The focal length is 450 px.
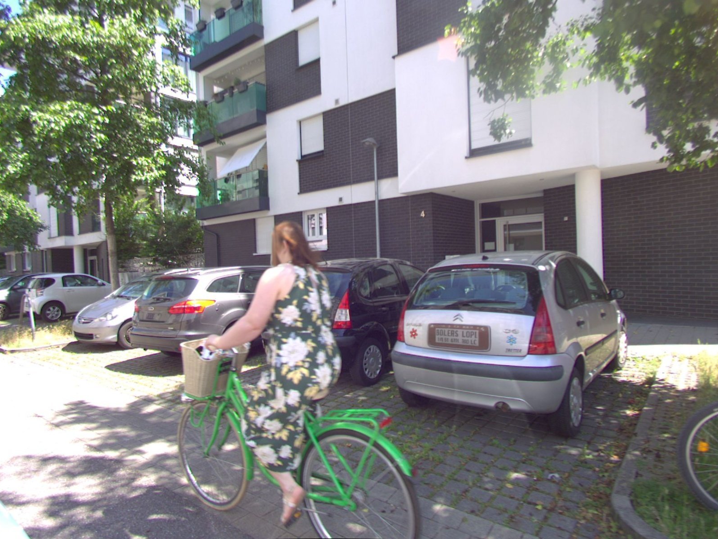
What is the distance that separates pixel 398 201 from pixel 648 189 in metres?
5.53

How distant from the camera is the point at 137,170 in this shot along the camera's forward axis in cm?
1017

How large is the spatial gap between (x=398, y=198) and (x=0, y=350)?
9707mm

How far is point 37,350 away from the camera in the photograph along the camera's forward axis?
875 cm

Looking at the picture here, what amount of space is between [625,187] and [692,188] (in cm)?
124

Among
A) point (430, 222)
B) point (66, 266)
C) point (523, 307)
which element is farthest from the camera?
point (66, 266)

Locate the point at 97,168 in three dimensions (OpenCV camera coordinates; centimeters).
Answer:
(-590, -221, 973)

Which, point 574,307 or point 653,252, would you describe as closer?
point 574,307

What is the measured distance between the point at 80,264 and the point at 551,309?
2873 cm

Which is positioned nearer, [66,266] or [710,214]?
[710,214]

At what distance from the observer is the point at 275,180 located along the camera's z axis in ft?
48.7

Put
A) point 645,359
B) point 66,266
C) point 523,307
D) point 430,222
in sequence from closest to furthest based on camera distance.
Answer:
point 523,307
point 645,359
point 430,222
point 66,266

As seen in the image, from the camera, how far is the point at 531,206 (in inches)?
633

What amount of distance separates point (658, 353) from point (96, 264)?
30980 millimetres

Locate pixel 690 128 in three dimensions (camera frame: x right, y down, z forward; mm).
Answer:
(3920, -1624, 5554)

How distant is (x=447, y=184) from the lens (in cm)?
1063

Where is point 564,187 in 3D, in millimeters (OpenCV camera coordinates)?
(5040, -1975, 11345)

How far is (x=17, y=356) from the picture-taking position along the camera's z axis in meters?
8.39

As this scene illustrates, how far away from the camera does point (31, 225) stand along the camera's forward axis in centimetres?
1895

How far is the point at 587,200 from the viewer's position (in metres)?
9.44

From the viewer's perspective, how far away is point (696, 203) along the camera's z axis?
914 centimetres

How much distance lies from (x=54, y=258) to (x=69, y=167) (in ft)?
74.1

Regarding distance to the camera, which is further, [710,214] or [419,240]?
[419,240]
